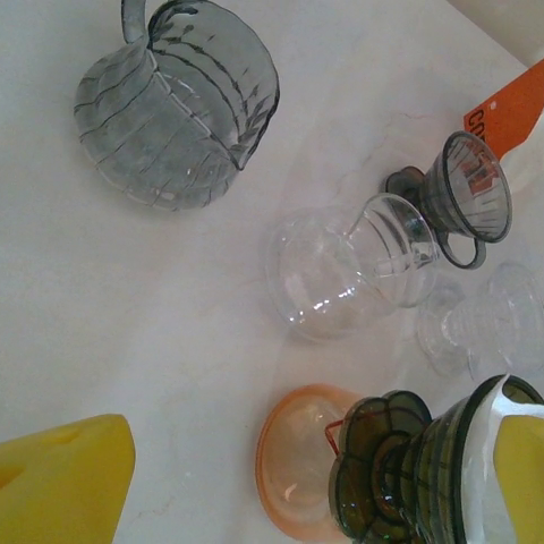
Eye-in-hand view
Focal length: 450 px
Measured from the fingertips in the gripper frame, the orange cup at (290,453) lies 2 cm to the left, 18 cm down and 16 cm forward.
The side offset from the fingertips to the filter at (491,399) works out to 7 cm to the right.
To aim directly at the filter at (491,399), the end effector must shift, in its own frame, down.
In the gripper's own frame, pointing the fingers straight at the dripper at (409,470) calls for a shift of 5 cm to the right and 11 cm down.
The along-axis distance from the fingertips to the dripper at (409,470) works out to 8 cm.
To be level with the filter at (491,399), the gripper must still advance 7 cm.
